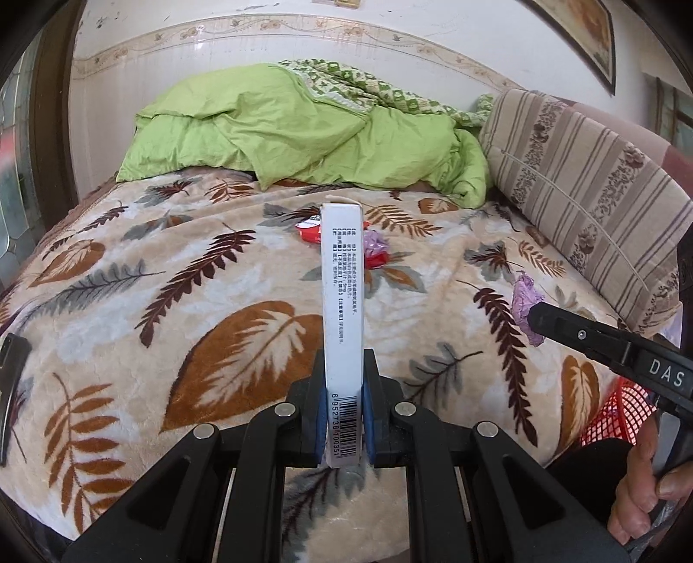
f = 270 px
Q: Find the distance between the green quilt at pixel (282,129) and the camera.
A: 52.3 centimeters.
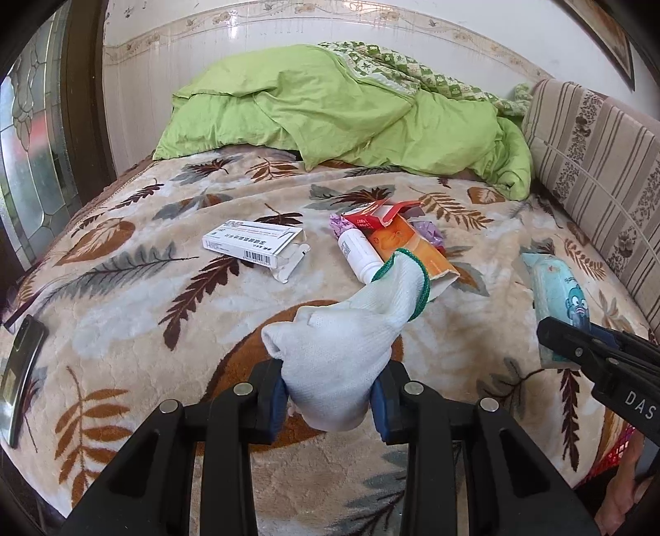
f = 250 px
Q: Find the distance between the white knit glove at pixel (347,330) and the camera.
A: 9.2 centimeters.
